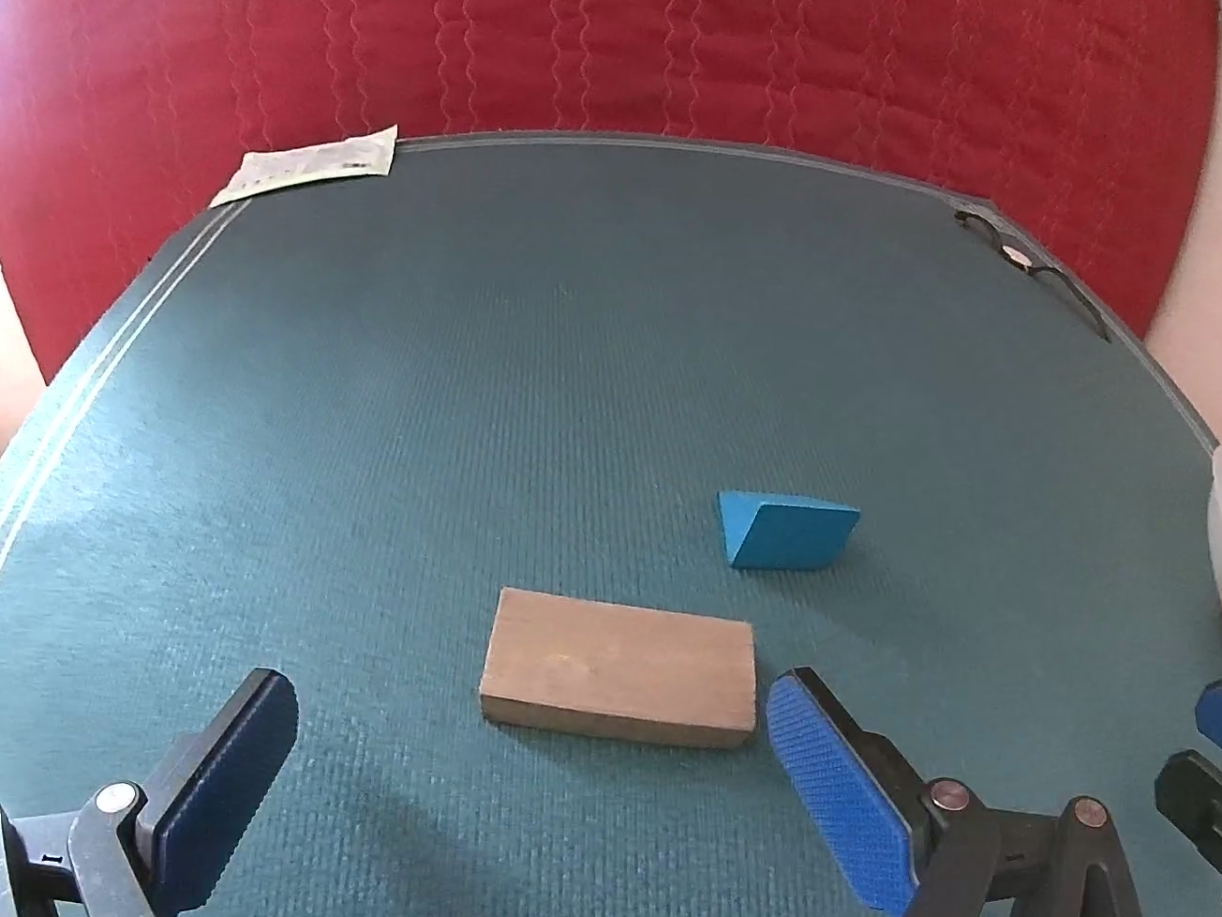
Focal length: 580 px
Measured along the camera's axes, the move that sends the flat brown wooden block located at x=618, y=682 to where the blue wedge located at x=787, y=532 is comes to 0.05 meters right, 0.03 meters up and 0.02 meters forward.
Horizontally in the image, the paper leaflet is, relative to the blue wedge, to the left.
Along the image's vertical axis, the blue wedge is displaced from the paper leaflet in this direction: down.
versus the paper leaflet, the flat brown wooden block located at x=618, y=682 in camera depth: closer
